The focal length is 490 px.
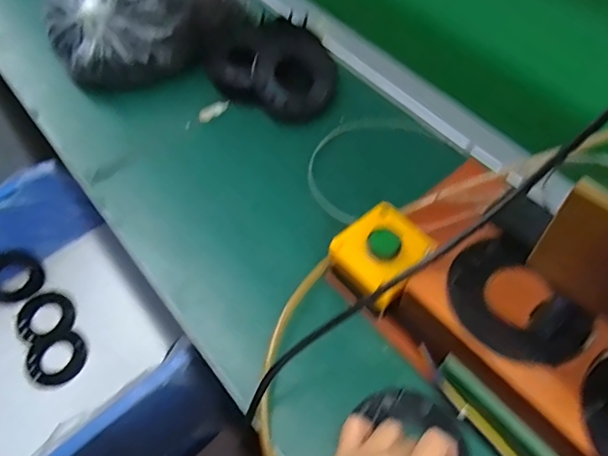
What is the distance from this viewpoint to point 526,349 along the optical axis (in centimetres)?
32.7

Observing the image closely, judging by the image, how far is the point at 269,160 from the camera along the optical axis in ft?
1.851

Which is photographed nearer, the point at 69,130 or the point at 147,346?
the point at 69,130

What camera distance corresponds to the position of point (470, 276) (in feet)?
1.164

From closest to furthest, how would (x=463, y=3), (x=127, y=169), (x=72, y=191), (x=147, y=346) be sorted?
(x=127, y=169), (x=463, y=3), (x=72, y=191), (x=147, y=346)

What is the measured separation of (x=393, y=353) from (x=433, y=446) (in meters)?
0.107

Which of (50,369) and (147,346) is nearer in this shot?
(50,369)

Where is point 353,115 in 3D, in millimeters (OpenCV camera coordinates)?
(56, -129, 560)

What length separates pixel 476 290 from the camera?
1.150 ft

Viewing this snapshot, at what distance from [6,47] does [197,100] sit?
0.994 feet

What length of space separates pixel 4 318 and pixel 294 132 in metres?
0.616

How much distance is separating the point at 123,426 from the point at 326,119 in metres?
0.426

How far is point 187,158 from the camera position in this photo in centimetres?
55.5

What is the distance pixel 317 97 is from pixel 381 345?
0.988 ft

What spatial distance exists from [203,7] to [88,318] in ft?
1.846

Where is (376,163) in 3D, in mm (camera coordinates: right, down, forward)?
(84, -74, 562)

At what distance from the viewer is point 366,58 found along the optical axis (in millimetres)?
711

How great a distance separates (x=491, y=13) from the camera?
2.426ft

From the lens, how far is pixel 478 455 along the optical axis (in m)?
0.373

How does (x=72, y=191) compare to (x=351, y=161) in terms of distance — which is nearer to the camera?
(x=351, y=161)

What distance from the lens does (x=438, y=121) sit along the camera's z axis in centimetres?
78.0

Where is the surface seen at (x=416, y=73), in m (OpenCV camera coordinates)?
(0.174, -0.240, 0.762)

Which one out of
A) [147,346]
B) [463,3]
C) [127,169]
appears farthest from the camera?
[147,346]
